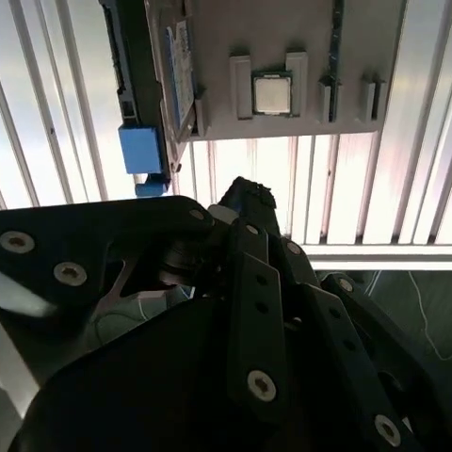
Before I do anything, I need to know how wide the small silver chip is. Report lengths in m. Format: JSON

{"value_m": 0.031}

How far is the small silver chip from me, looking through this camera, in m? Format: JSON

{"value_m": 0.322}

